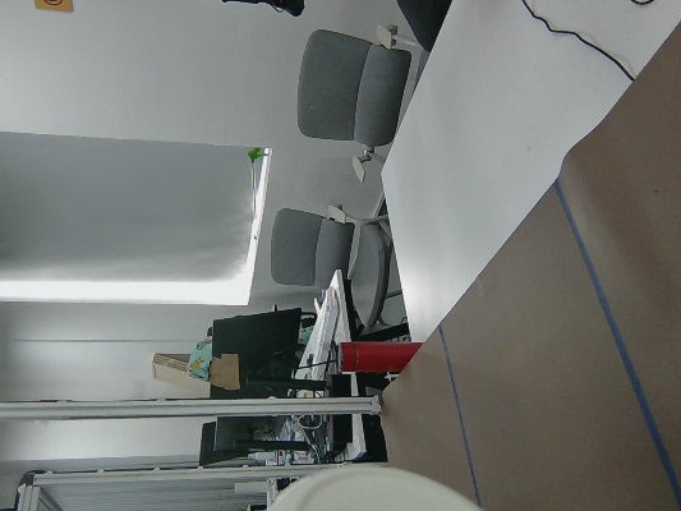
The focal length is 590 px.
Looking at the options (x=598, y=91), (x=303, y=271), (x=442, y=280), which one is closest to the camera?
(x=598, y=91)

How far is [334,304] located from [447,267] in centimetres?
104.7

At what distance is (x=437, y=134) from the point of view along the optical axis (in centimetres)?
136.2

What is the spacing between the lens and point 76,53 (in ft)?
8.849

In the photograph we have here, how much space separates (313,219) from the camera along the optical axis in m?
3.144

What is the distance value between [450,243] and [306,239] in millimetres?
1902

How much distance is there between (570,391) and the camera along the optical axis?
0.700 meters

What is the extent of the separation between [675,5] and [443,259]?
27.34 inches

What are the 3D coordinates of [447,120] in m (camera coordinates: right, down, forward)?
(0.235, -0.296, 1.309)

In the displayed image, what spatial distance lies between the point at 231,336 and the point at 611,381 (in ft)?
5.363

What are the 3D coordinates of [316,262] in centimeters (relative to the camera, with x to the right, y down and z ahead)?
(-13.1, 3.8, 316.0)

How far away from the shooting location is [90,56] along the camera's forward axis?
8.944ft

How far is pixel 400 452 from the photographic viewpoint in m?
1.238

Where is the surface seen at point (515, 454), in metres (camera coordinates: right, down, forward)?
(0.237, 0.270, 0.814)

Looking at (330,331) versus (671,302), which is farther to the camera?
(330,331)

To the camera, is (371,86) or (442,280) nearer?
(442,280)

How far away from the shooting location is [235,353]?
2141 millimetres

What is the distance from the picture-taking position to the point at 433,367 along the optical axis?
108.5cm

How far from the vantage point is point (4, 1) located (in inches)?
96.62

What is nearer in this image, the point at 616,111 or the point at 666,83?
the point at 666,83

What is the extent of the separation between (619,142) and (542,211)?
0.150 m

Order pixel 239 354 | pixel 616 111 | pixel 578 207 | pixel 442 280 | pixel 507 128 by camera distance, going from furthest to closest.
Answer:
pixel 239 354 > pixel 442 280 > pixel 507 128 > pixel 578 207 > pixel 616 111

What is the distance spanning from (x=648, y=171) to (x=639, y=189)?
0.020 metres
